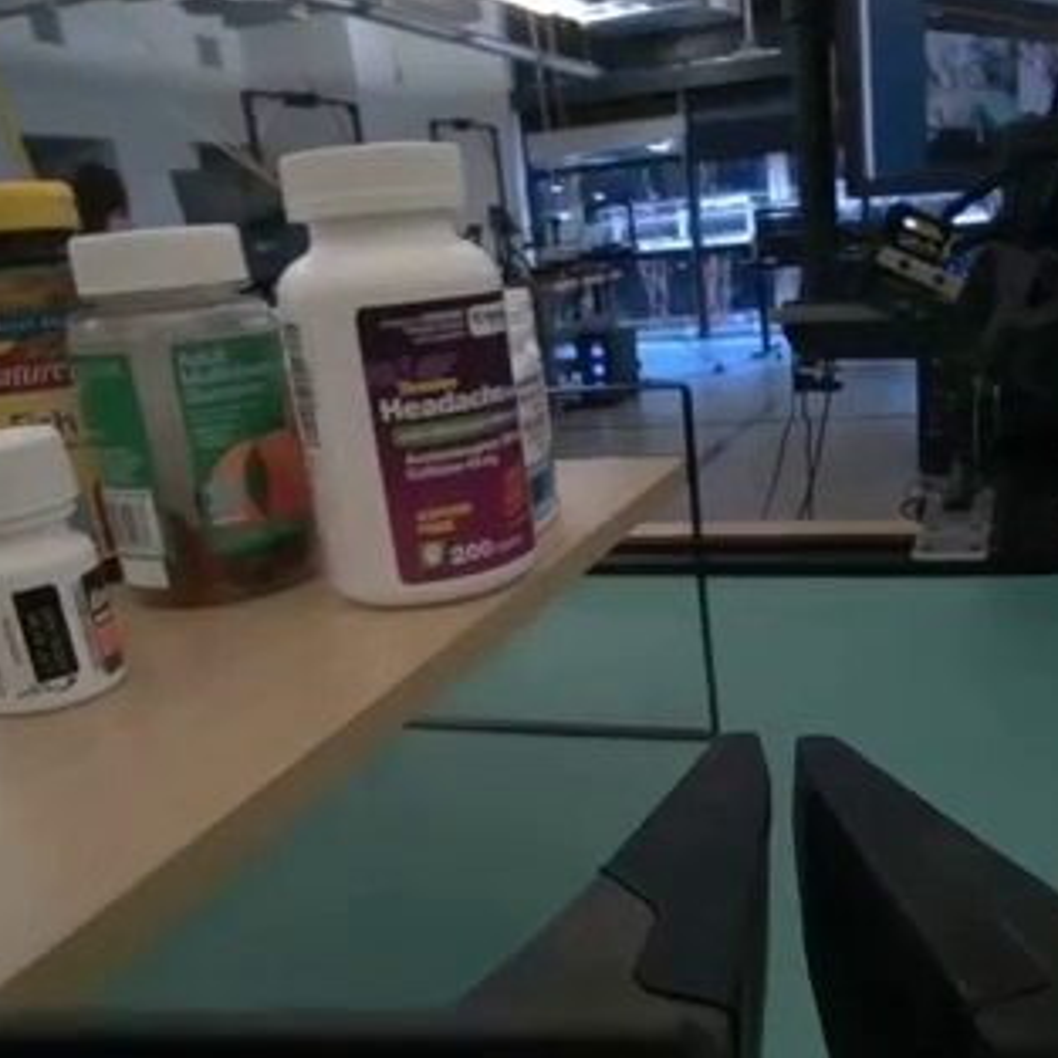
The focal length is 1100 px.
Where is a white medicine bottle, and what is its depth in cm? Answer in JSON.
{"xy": [390, 302], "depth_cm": 29.5}
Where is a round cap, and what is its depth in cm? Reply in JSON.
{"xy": [359, 180], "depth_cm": 29.3}
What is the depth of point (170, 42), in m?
4.761
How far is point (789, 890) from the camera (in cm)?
42.4
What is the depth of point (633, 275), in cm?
485.3
